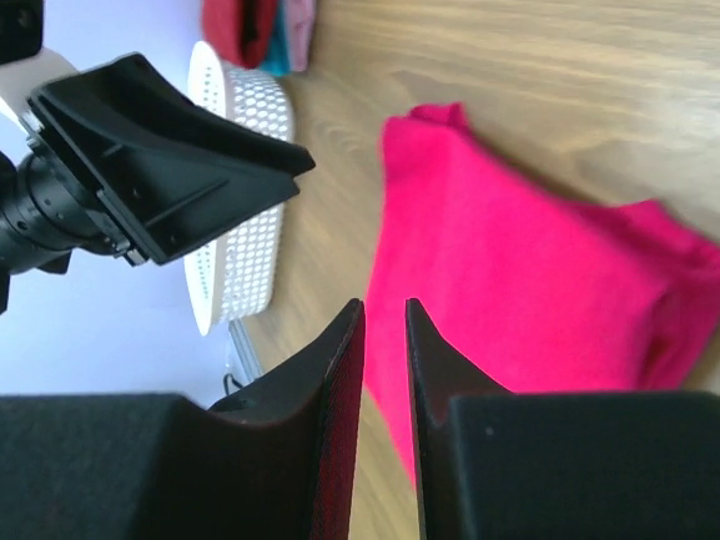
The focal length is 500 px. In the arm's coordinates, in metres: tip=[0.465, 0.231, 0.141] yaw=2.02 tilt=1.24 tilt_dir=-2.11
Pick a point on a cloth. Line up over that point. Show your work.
Cloth: pixel (564, 296)
Spot straight below the gripper: (599, 293)
Error right in the image ≈ -0.020 m
Error up in the image ≈ -0.003 m
Image right, in the arm's axes = (cos(yaw), sin(yaw)) = (cos(2.02), sin(2.02)) = (-0.434, 0.901)
Image up, in the arm's axes = (-sin(yaw), cos(yaw)) = (-0.901, -0.434)
Move = error right × image right + error up × image up = -0.020 × (-0.434, 0.901) + (-0.003) × (-0.901, -0.434) = (0.011, -0.017) m
Target = tip + move = (0.465, 0.231) + (0.011, -0.017) = (0.476, 0.214) m
Distance to move = √(0.011² + (-0.017)²) = 0.02025 m
Already lined up (within 0.02 m)? 0.02025 ≥ 0.02, so no
